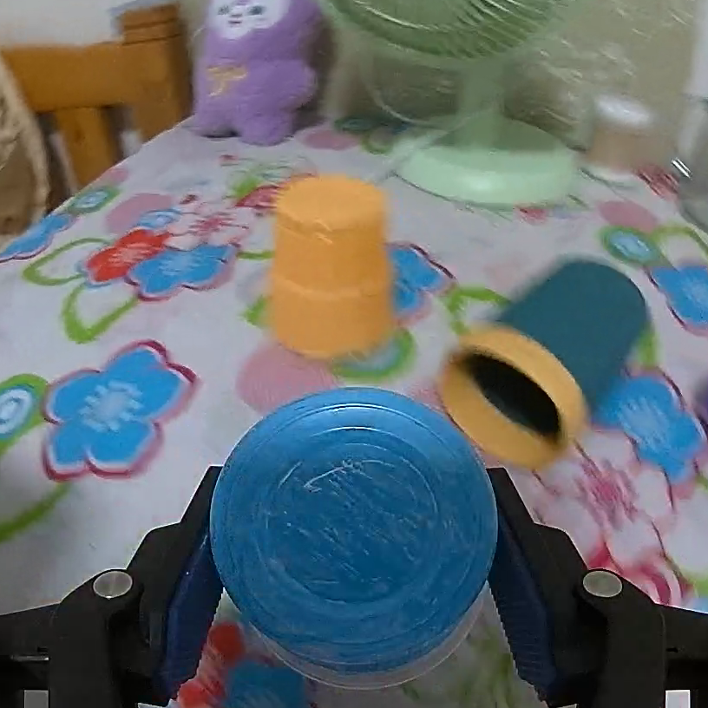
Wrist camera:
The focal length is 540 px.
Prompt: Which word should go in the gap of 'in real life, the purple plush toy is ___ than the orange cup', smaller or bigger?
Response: bigger

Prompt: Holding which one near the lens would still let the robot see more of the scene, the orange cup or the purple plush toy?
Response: the orange cup

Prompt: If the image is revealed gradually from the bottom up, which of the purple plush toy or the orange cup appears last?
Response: the purple plush toy

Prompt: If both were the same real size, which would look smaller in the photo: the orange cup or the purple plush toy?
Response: the purple plush toy

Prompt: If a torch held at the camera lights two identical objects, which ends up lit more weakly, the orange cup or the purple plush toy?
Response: the purple plush toy

